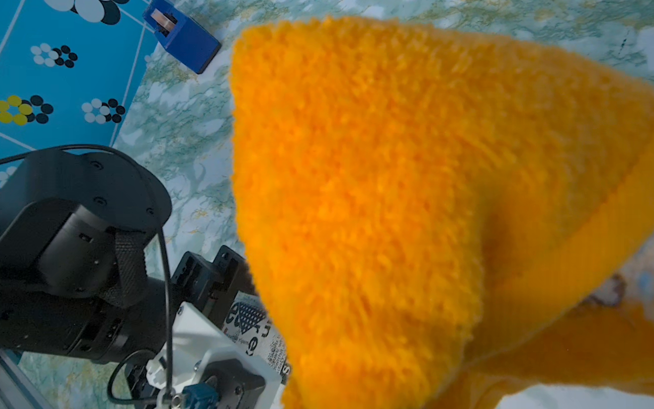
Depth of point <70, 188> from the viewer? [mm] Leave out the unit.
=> 182
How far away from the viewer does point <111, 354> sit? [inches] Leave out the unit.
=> 9.5
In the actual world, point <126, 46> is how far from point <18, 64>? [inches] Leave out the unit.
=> 6.9
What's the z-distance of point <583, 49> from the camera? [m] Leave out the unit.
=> 0.264
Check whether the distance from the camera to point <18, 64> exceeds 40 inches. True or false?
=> false
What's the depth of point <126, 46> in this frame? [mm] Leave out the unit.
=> 707
